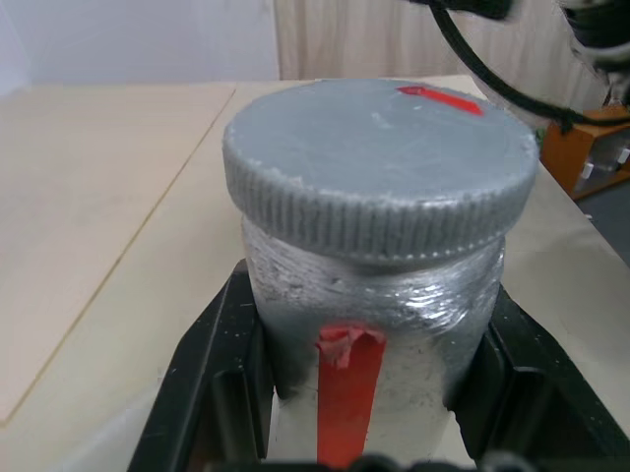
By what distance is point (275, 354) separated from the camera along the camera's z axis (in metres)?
0.070

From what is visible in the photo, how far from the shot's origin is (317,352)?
0.062 metres

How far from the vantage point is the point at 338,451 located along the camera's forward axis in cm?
7.6

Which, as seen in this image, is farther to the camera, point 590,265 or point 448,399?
point 590,265

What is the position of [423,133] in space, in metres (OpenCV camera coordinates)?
(0.017, -0.016, 0.061)

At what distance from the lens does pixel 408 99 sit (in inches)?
2.72

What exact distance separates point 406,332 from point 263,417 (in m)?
0.031

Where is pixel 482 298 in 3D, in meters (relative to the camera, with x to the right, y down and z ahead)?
(0.026, 0.009, 0.060)

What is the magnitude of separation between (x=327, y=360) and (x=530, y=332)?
36 mm

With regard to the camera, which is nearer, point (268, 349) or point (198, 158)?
point (268, 349)

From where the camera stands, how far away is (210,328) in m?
0.066

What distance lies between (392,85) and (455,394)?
0.195 ft

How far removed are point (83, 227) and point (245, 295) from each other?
0.346 meters

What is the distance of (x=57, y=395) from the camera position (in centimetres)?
22.6

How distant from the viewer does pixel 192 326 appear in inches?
2.63

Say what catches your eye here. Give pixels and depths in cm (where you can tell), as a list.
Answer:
- lid [379,167]
- jar [369,324]: 5.7 cm

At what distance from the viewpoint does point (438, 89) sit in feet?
0.239
